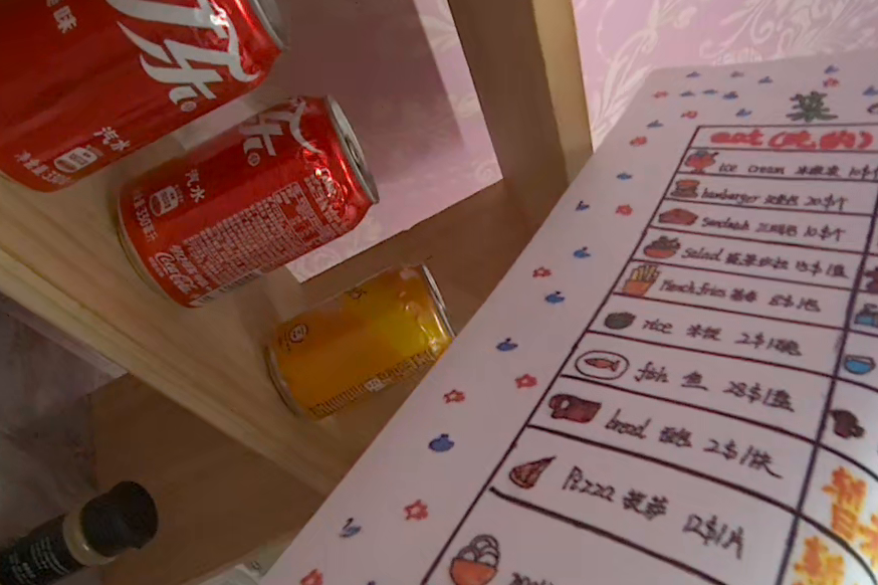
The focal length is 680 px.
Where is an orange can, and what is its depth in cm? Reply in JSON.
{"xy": [354, 344], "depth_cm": 42.1}
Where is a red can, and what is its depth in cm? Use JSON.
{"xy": [273, 189], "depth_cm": 30.7}
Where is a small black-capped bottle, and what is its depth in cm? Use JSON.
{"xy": [105, 529], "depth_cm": 41.8}
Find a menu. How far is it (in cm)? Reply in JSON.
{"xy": [608, 570], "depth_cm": 15.4}
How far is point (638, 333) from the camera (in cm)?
20.8
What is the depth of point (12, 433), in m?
0.504
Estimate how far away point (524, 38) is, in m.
0.269
